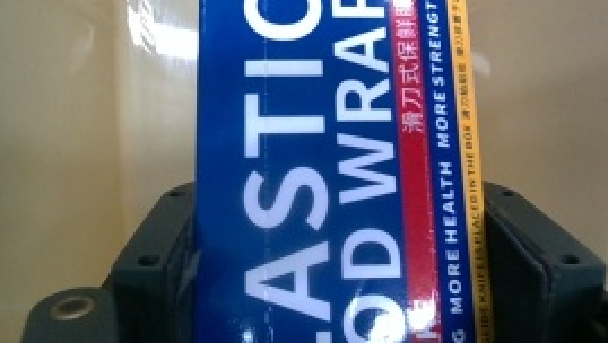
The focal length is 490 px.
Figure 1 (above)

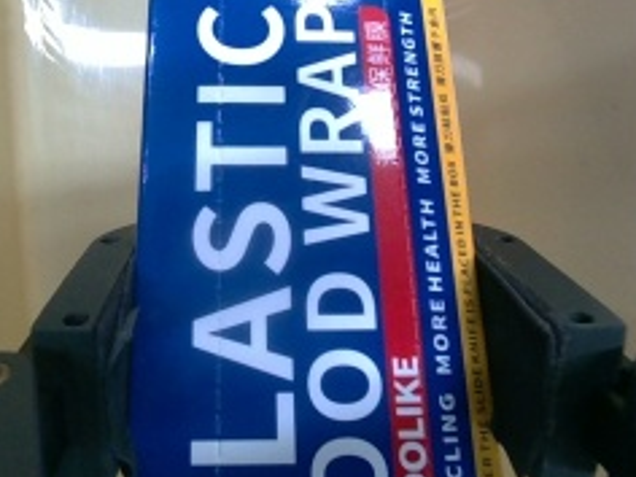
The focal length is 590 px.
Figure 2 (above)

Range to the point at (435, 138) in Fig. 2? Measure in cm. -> The depth is 9.5 cm.
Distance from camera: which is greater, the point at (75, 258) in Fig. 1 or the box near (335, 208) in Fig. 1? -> The farther one is the point at (75, 258) in Fig. 1.
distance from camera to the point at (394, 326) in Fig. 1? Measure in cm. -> The depth is 8.3 cm.
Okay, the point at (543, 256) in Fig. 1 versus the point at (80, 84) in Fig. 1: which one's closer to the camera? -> Pretty sure it's the point at (543, 256) in Fig. 1.
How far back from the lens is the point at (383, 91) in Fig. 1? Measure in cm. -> Around 9.2 cm.
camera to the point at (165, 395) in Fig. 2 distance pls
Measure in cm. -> The point at (165, 395) in Fig. 2 sits about 8.1 cm away.
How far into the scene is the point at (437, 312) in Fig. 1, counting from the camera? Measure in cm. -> Its depth is about 8.4 cm.
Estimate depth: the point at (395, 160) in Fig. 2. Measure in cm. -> It's 9.3 cm away.
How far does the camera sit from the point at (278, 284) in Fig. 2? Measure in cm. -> Looks like 8.6 cm.
